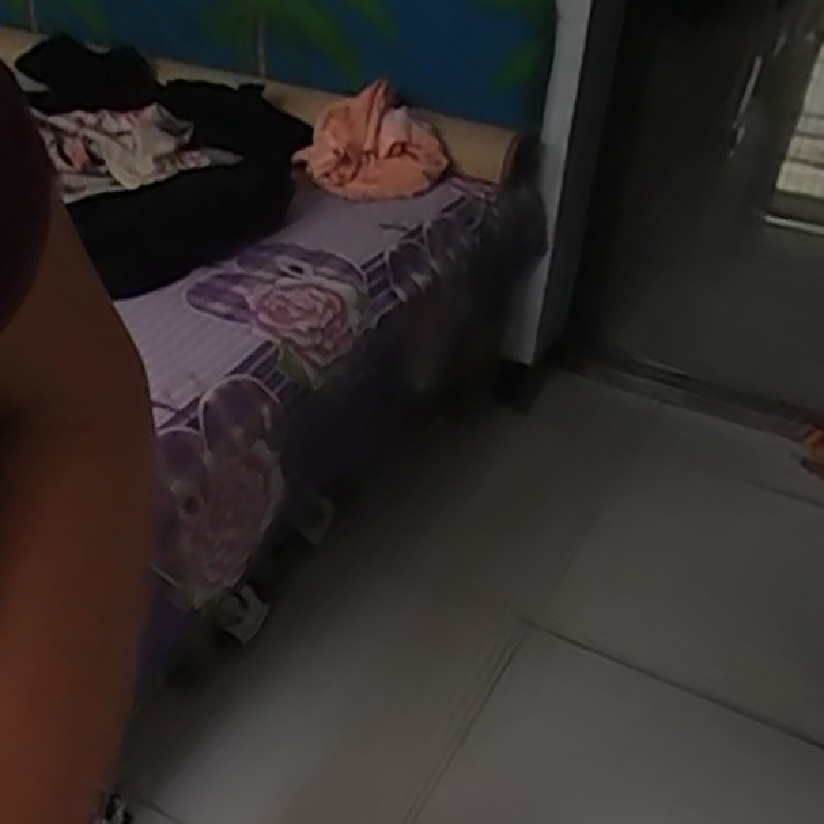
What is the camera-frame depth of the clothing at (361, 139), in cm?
171.2
